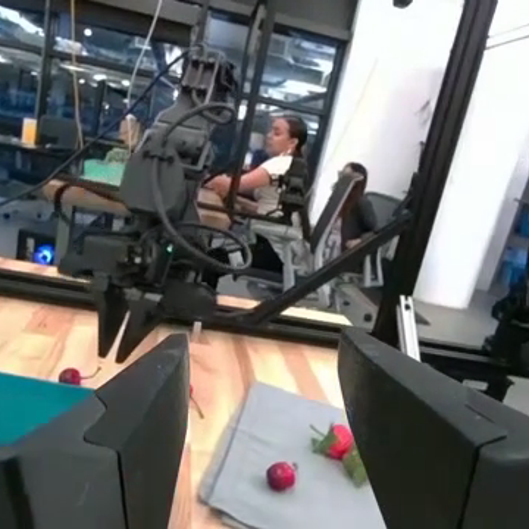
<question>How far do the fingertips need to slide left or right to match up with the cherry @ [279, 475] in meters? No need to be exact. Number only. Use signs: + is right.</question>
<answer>0.04</answer>
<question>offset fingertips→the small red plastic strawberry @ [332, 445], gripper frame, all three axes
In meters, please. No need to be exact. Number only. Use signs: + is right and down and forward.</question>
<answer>[0.10, 0.27, 0.29]</answer>
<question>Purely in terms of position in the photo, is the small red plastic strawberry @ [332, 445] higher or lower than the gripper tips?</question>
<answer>lower</answer>
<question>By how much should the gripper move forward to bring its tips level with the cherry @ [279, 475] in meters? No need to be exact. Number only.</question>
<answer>0.23</answer>
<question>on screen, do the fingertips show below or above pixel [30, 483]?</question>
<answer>above</answer>
